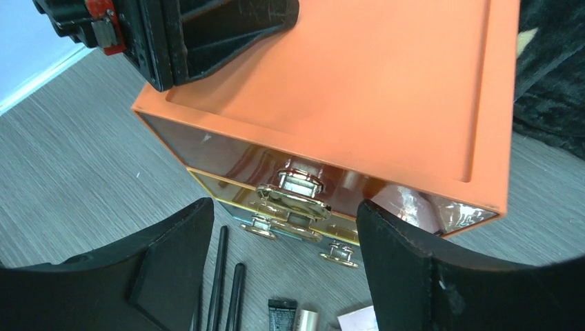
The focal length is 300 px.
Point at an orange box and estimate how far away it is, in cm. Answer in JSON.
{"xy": [360, 105], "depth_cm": 13.3}
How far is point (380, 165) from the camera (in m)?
0.119
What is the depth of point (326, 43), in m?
0.148
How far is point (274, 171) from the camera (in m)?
0.146
